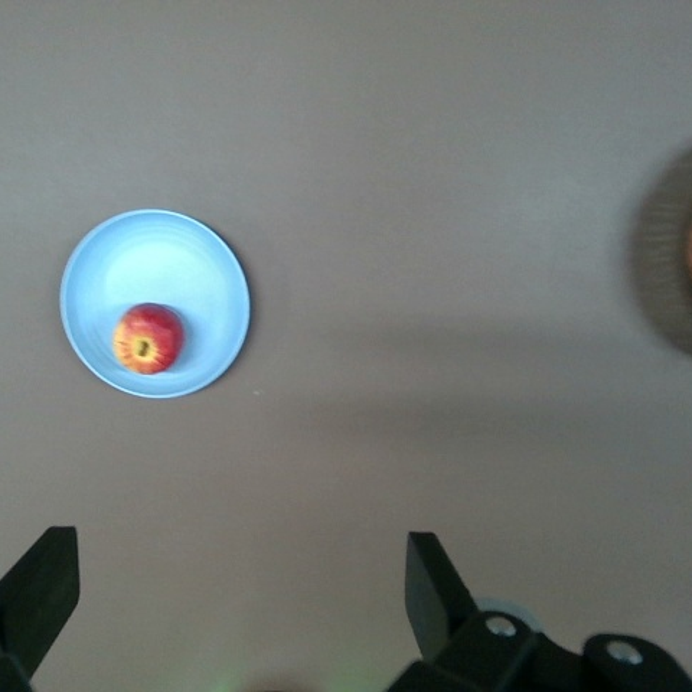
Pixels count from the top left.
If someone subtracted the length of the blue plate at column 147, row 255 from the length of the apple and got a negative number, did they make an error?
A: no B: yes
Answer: A: no
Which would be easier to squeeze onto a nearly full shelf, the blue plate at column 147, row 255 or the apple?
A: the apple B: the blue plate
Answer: A: the apple
